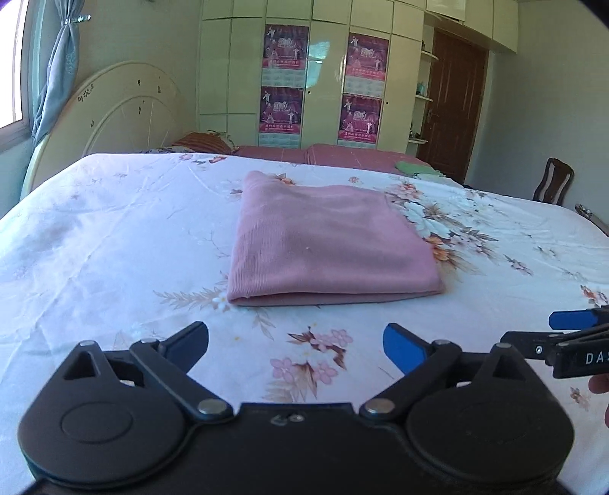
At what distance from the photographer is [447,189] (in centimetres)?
66.0

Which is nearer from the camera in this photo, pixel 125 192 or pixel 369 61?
pixel 125 192

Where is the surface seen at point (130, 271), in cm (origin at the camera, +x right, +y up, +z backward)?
(-21.2, -1.4, -31.6)

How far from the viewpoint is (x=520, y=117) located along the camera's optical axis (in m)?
2.160

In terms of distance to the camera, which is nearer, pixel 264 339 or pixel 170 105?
pixel 264 339

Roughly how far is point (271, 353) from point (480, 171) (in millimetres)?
3947

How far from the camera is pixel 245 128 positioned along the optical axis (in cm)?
244.0

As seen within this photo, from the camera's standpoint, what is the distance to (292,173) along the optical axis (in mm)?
625

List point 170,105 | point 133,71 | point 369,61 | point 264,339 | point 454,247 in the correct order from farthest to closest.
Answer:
point 369,61
point 170,105
point 133,71
point 454,247
point 264,339

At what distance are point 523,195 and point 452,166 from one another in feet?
3.514

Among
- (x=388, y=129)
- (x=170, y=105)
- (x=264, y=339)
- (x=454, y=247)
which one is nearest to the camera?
(x=264, y=339)

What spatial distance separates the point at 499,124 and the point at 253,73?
2.875 m

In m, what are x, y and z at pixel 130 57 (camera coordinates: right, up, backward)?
(-0.891, 1.076, -1.024)

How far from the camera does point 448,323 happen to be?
0.282 meters

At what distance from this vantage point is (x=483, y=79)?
8.137 ft

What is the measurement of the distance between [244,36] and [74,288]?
2.620m

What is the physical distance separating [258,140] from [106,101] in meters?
1.715

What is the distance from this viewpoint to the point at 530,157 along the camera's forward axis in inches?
84.75

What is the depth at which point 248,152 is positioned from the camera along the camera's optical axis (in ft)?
6.347

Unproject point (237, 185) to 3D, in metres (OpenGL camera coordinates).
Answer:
(-0.124, 0.152, -0.556)

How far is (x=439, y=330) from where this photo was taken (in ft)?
0.891

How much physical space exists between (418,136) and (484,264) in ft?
10.062

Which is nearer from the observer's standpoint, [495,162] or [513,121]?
[513,121]
